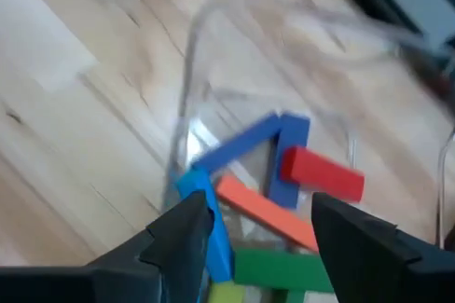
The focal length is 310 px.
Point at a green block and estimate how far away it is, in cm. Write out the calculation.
Location: (271, 269)
Endpoints: (282, 288), (286, 253)
Apparent size = √((286 − 282)² + (288 − 253)²) = 35 px
Real size ≈ 2.3 cm
Distance from the camera = focal length × real size / apparent size = 310 × 2.3 / 35 = 20.4 cm
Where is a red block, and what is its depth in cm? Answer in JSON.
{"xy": [310, 170], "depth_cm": 22.9}
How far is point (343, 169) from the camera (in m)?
0.243
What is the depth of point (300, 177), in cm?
22.5
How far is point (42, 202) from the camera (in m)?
0.216
